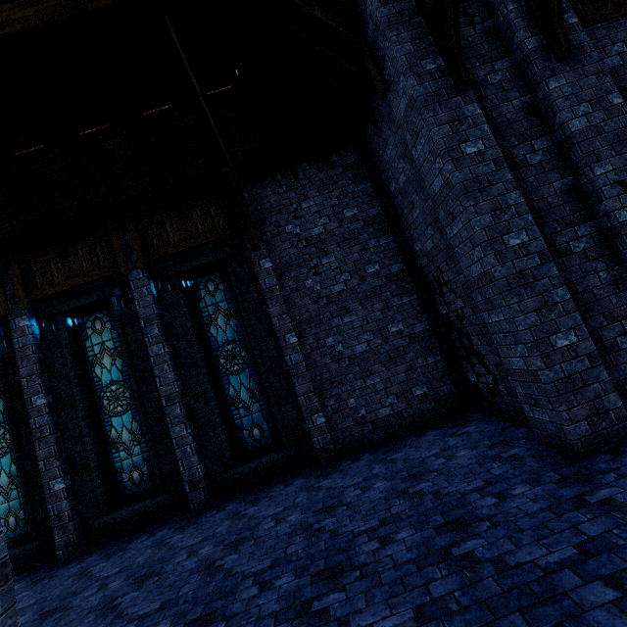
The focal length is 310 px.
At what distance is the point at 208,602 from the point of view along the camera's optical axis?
12.2ft

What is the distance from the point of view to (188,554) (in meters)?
5.09

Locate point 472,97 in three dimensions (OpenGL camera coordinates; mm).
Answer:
(2386, 3238, -4699)

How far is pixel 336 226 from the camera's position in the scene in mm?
7887

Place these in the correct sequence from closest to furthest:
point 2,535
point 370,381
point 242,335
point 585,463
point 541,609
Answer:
1. point 541,609
2. point 2,535
3. point 585,463
4. point 370,381
5. point 242,335

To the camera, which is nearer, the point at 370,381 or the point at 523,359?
the point at 523,359

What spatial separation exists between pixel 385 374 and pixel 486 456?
278 centimetres

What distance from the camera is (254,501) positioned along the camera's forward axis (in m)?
6.40

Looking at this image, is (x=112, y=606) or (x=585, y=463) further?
(x=112, y=606)

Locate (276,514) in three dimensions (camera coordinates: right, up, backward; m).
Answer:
(-0.63, -3.47, -5.41)

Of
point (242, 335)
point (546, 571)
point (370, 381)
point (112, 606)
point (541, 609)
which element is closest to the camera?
point (541, 609)

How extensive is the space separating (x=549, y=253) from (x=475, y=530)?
3660mm

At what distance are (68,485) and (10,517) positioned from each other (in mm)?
1823

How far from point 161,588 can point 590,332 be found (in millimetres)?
7054

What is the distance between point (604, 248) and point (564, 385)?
7.35ft

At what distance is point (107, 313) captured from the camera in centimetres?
807

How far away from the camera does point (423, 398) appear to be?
7.26 m

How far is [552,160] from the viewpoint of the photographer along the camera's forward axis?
4.85 metres

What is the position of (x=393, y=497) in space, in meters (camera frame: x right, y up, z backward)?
(1.18, -2.71, -4.63)

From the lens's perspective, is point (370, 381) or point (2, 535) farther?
point (370, 381)

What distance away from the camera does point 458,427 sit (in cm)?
643

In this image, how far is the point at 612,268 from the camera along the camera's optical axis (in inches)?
181

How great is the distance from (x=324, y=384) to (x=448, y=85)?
19.6 ft
